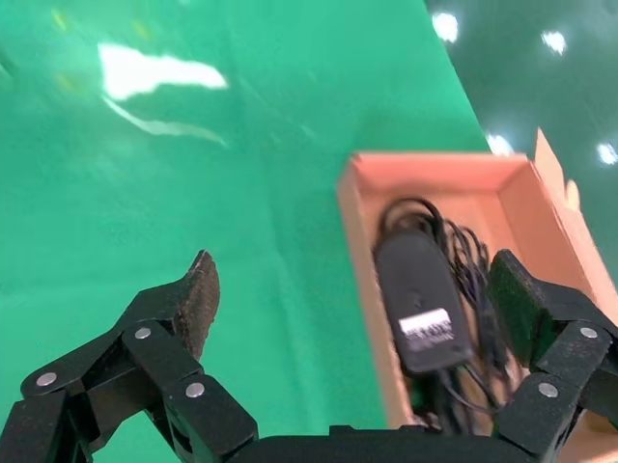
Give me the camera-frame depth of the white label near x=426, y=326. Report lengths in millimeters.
In this image, the depth of the white label near x=426, y=326 is roughly 303mm.
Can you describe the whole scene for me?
The view looks down past a black gripper with its two fingers spread apart at the bottom of the picture. Below it is a shiny green surface, and on the right sits an open orange-pink box packed with a dark, rounded device and coiled black cables. Bright reflections of light show on the green surface and on the darker green area at the top right.
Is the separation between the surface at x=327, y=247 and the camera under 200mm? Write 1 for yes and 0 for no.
0
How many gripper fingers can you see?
Two gripper fingers
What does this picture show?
A black two-fingered gripper is held above a green surface, next to an open box with a black device and cables inside.
